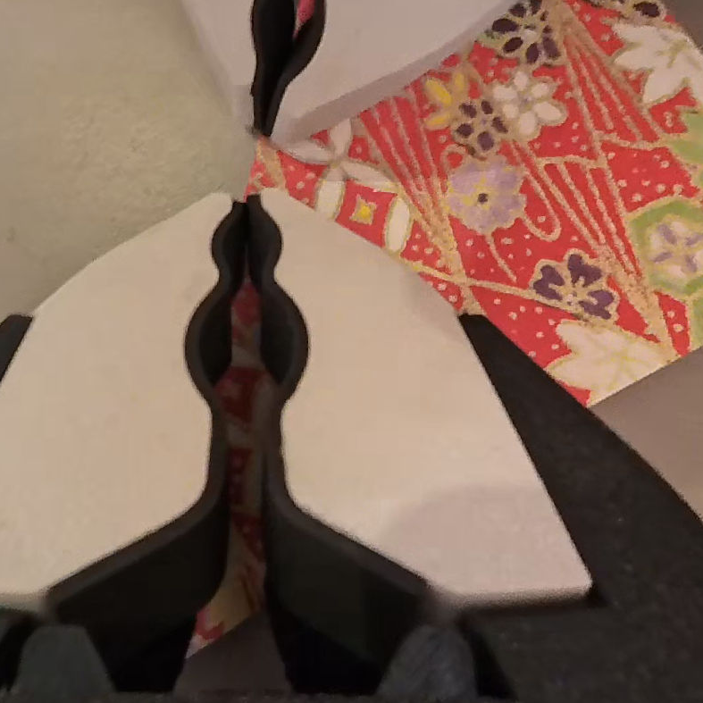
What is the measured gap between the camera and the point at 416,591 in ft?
0.223

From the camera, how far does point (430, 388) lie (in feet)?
0.286

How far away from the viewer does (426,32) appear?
104 mm

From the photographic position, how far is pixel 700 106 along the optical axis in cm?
14.3

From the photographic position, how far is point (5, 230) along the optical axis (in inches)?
5.51

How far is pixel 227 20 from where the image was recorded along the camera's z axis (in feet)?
0.364

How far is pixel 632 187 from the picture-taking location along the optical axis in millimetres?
143
